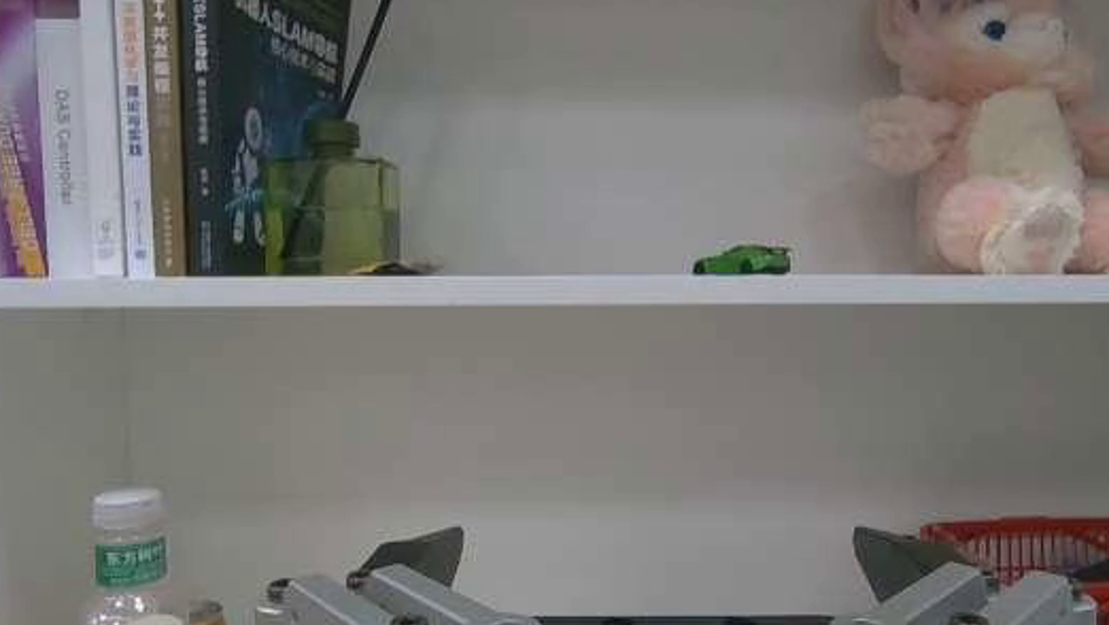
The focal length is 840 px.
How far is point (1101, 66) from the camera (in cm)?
78.2
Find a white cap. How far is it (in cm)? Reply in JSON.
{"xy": [120, 509], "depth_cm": 54.1}
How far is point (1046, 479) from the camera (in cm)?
81.2
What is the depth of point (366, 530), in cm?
76.8
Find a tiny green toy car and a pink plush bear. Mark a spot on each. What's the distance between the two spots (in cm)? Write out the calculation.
Tiny green toy car: pixel (763, 256), depth ≈ 62.3 cm
Pink plush bear: pixel (993, 128), depth ≈ 66.7 cm
Difference across the image ≈ 22.1 cm
Depth difference = 66.7 − 62.3 = 4.4 cm
Distance = √(difference across the image² + depth difference²) = √(22.1² + 4.4²) = 22.5 cm
